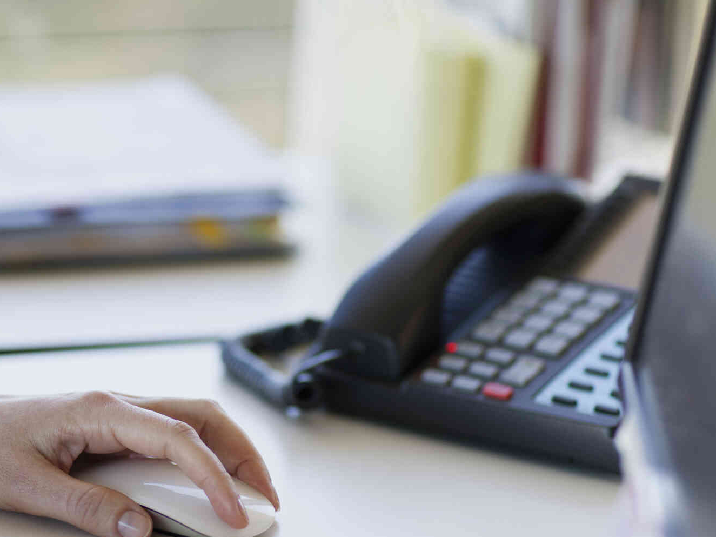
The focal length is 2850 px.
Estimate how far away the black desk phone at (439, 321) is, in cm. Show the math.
Edges: (221, 343), (626, 343)
Physical size across the line of sight ≈ 23.0 cm
Size in pixels = 626 − 221 = 405 px
Distance = focal length × physical size ÷ size in pixels = 2850 × 23.0 ÷ 405 = 161.9 cm
